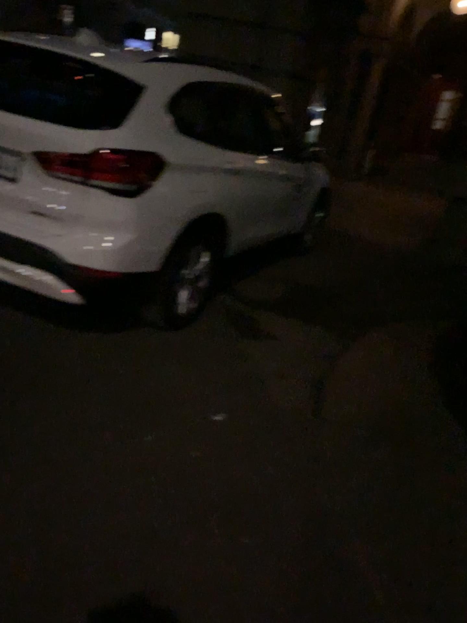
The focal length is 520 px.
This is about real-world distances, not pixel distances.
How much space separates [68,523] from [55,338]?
1.27m

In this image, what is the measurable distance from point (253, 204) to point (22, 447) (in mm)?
2108

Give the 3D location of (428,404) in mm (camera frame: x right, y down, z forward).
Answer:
(1096, 557, 2924)

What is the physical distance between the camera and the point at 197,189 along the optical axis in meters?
2.79

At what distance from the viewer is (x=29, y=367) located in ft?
8.03

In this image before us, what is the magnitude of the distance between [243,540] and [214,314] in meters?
1.92

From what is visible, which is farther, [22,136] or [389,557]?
[22,136]

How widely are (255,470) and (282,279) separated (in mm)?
2504

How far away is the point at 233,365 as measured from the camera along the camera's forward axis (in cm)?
292

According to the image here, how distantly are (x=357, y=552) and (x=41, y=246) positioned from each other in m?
1.94

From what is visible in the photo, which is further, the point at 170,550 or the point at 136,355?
the point at 136,355

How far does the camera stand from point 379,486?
7.14 ft

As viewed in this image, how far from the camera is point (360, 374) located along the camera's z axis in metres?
3.09

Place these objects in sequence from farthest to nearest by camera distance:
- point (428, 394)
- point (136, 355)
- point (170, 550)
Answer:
point (428, 394), point (136, 355), point (170, 550)

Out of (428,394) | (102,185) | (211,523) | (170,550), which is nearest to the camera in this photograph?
(170,550)

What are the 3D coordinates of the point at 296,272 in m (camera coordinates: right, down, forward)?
(0.58, -0.29, 4.71)

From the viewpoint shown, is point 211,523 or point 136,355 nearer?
point 211,523

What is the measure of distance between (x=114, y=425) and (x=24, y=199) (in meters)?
1.22

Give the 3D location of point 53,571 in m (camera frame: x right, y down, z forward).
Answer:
(-0.52, 0.78, 1.52)

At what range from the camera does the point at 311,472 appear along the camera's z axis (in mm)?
2184

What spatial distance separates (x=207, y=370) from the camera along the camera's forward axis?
2.81 m

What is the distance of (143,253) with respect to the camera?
2574 mm

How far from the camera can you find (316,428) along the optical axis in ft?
8.17
